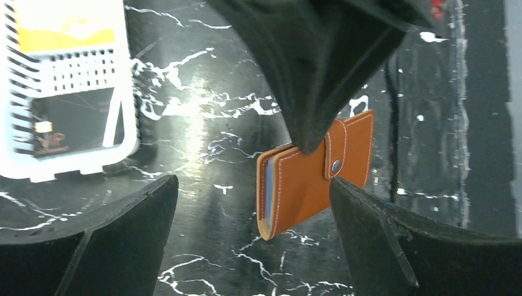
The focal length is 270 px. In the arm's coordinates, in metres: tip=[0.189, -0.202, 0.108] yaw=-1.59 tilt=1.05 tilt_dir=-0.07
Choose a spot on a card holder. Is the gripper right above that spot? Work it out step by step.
Card holder: at (296, 174)
Going straight down, the gripper lands at: (243, 187)
Offset right in the picture: about 0.029 m
Offset up in the picture: about 0.006 m
Picture right, in the arm's axes = (cos(yaw), sin(yaw)) = (cos(-1.59), sin(-1.59)) = (-0.019, -1.000)
Picture up, in the arm's axes = (-sin(yaw), cos(yaw)) = (1.000, -0.019)
Move = offset right * picture right + offset up * picture up = 0.029 * (-0.019, -1.000) + 0.006 * (1.000, -0.019) = (0.005, -0.029) m
New position = tip + move = (0.189, -0.202) + (0.005, -0.029) = (0.194, -0.231) m
Distance to move = sqrt(0.005^2 + (-0.029)^2) = 0.029 m
Lined up (within 0.02 m)? 0.029 >= 0.02, so no
